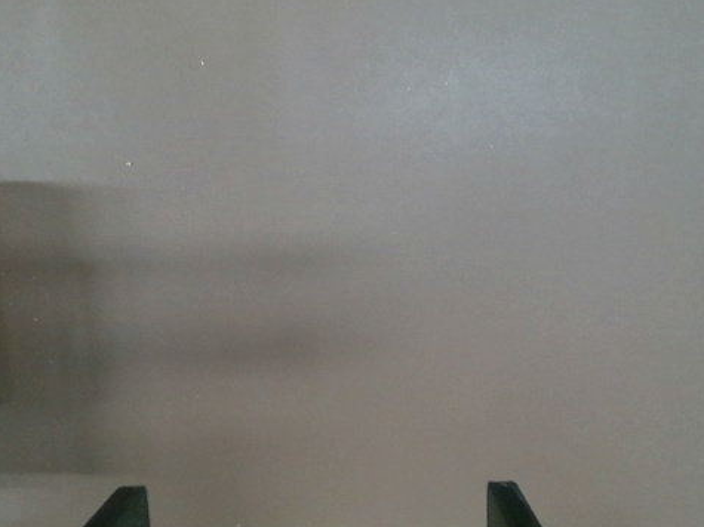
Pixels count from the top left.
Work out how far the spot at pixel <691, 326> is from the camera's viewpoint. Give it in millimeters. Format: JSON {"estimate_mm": 627}
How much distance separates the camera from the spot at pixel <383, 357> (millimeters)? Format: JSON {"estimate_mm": 652}
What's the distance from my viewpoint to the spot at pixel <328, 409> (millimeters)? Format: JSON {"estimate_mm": 668}
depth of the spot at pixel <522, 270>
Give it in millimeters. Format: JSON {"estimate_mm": 626}
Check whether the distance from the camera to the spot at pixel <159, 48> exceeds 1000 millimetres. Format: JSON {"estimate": false}
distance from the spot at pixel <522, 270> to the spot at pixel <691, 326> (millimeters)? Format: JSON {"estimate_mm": 200}
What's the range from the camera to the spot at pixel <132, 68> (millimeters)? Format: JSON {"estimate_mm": 608}
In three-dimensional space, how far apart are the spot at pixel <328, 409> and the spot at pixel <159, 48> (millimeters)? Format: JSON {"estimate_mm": 437}
